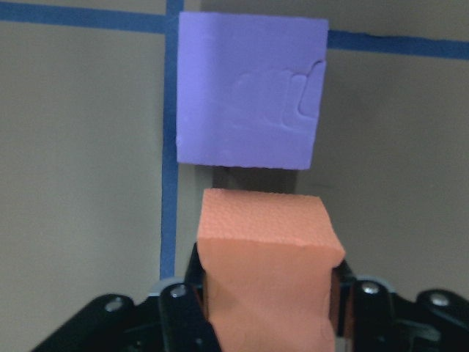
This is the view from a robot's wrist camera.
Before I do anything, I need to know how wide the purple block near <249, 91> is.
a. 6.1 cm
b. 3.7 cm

a. 6.1 cm

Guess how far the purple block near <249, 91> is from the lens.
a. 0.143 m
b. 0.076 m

a. 0.143 m

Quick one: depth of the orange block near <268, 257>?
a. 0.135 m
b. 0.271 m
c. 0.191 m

a. 0.135 m

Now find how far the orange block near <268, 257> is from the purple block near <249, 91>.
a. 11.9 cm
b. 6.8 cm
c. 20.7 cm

b. 6.8 cm

